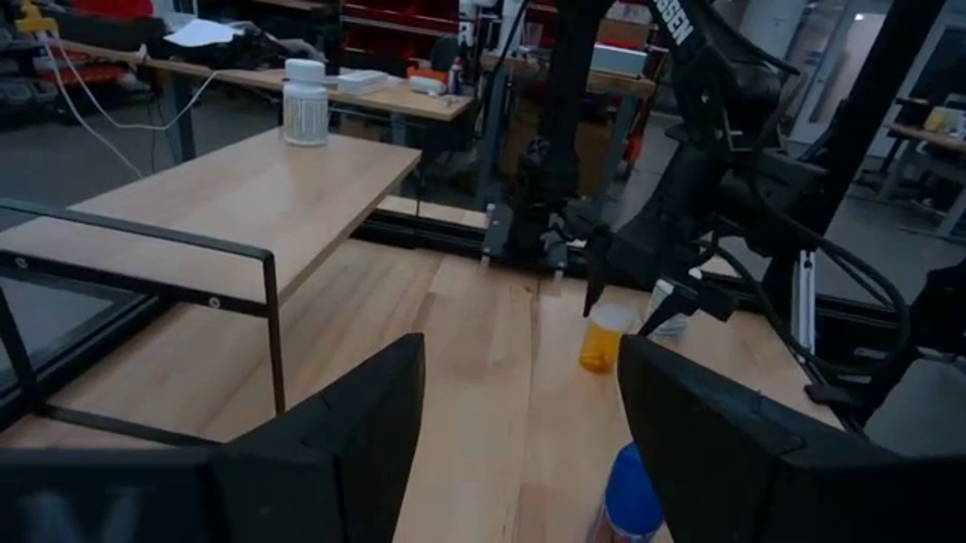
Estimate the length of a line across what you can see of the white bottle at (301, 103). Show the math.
True span ~ 5.2 cm
Opposite edges: (283, 103), (328, 103)
Span in pixels = 328 - 283 = 45 px
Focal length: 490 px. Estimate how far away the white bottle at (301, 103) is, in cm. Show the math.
Distance from the camera = focal length * true span / span in pixels = 490 * 5.2 / 45 = 56.6 cm
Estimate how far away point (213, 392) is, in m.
0.420
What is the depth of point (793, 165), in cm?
38.5
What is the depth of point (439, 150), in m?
2.911
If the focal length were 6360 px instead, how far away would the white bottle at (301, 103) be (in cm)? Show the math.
Distance from the camera = focal length * true span / span in pixels = 6360 * 5.2 / 45 = 734.9 cm
